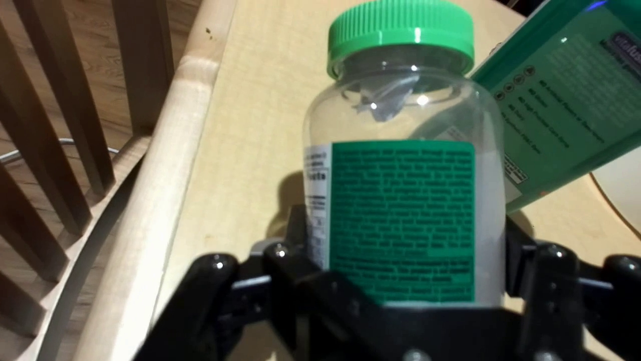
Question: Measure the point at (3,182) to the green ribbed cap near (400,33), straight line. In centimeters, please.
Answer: 24.7cm

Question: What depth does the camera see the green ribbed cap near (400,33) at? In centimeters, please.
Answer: 11.9cm

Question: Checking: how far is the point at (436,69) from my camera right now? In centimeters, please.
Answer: 12.1cm

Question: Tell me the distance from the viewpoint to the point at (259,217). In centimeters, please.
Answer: 21.3cm

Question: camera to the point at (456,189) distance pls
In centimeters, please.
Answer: 11.0cm

